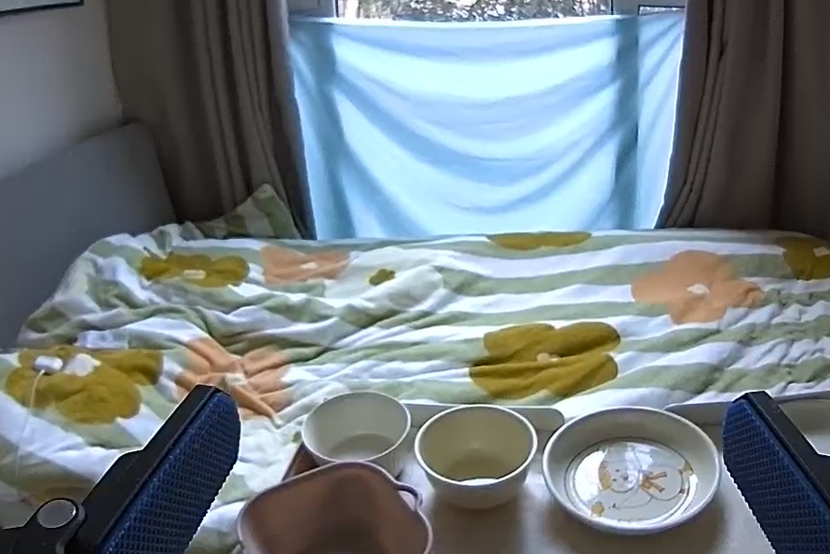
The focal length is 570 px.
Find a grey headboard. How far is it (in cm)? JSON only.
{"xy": [15, 244], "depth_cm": 97.8}
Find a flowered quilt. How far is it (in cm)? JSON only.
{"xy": [584, 320], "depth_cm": 120.3}
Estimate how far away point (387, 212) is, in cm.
185.5
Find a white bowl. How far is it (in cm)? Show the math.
Location: (475, 455)
Opposite edges: (416, 457), (534, 457)
Span in pixels = 534 - 416 = 118 px
Actual span: about 11.9 cm
Distance from the camera = focal length * actual span / span in pixels = 570 * 11.9 / 118 = 57.5 cm
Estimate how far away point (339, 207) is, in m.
1.867
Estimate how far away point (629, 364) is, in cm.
104.4
